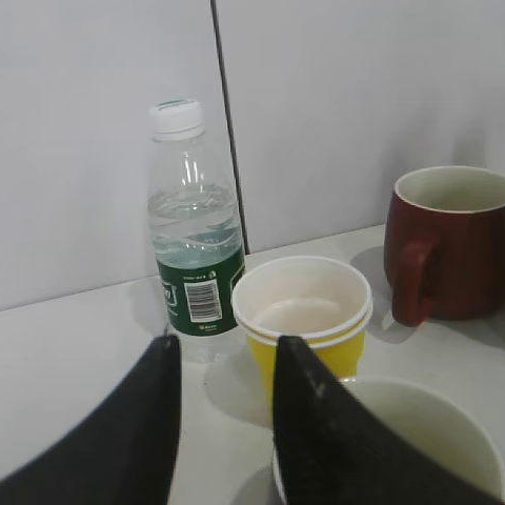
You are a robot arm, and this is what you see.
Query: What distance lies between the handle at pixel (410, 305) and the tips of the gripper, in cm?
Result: 23.9 centimetres
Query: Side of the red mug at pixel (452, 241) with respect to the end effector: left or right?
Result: Right
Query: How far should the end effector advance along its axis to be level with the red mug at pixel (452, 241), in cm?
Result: 20.4 centimetres
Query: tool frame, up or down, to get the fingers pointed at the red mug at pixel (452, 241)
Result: Down
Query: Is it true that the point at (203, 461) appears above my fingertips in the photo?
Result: No
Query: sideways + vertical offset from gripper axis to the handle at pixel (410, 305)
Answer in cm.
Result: Right by 11.9 centimetres and down by 8.3 centimetres
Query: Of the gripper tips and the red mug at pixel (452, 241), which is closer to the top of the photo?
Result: The red mug at pixel (452, 241)
